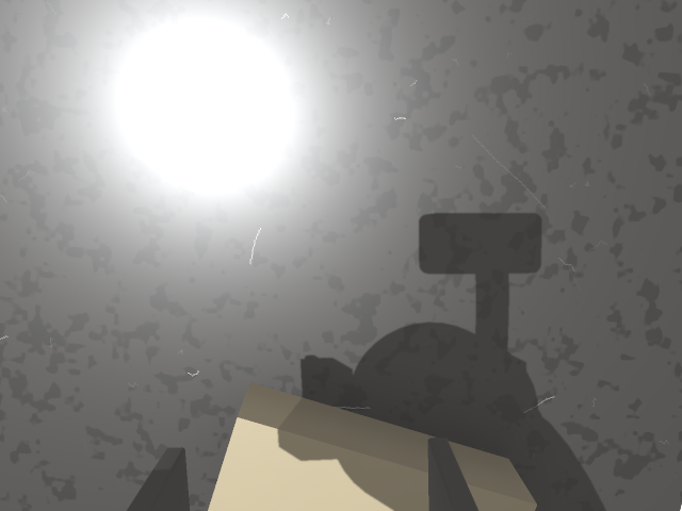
Depth-wise, along the approach, the block lies in front of the fingers by 9.1 centimetres.
The point at (566, 148) lies ahead of the gripper tips, along the gripper axis, by 12.8 centimetres.
The point at (54, 388) lies ahead of the gripper tips, along the gripper axis, by 12.8 centimetres.
The approach depth from the fingertips to the point at (60, 343) is about 12.8 centimetres.
The block lies to the gripper's right.
For the TCP to aim directly at the point at (566, 148), the required in-plane correction is 12.0 centimetres to the right and 9.6 centimetres up.
Measured left/right from the fingertips, the point at (54, 388) sits 13.6 centimetres to the left.
